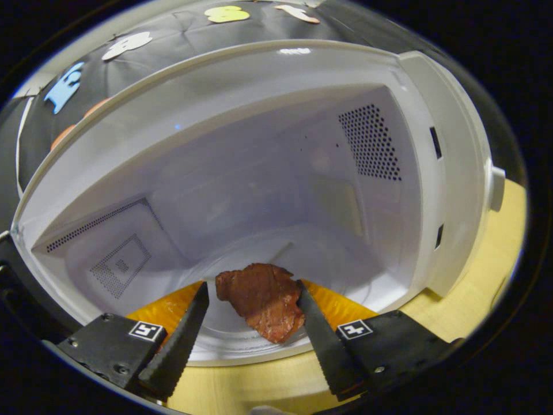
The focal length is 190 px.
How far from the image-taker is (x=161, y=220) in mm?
299

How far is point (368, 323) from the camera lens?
6.5cm

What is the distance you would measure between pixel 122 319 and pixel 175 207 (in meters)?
0.282

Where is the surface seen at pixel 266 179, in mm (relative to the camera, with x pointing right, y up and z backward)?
(-16, 56, -322)

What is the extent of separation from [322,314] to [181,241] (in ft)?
1.049

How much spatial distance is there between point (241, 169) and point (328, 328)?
0.286 metres

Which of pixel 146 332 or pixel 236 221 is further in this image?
pixel 236 221

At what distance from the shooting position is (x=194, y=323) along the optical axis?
8.5 cm

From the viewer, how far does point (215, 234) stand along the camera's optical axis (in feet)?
1.105

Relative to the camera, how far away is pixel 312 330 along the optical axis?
8.8 centimetres

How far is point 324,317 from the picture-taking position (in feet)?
0.275

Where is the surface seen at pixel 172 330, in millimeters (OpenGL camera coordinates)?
(-48, -70, -61)

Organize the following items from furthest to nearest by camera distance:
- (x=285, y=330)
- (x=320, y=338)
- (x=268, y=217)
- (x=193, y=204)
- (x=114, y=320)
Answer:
(x=268, y=217)
(x=193, y=204)
(x=285, y=330)
(x=320, y=338)
(x=114, y=320)

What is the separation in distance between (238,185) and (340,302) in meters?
0.266

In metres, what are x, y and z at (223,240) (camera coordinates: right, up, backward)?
(-0.101, -0.073, -0.342)

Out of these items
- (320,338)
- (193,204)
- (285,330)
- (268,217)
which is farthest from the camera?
(268,217)

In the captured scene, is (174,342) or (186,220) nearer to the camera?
(174,342)

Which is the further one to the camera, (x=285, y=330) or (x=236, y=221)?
(x=236, y=221)

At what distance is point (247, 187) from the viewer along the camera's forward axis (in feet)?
1.048

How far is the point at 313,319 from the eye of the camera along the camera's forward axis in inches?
3.71

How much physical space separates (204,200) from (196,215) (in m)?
0.037

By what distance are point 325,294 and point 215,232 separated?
26.9cm

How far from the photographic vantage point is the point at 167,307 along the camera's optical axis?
83mm
